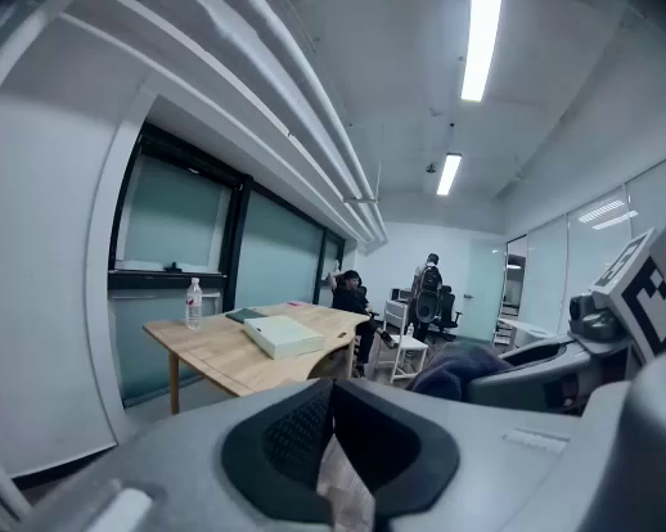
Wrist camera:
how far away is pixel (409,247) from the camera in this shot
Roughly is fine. 4.3 meters.
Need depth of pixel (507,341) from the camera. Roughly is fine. 3.4 meters.
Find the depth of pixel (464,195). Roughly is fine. 4.1 meters.
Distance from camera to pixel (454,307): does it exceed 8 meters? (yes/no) No.
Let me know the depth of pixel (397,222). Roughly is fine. 4.5 meters.
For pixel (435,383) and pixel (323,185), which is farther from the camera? Pixel (323,185).
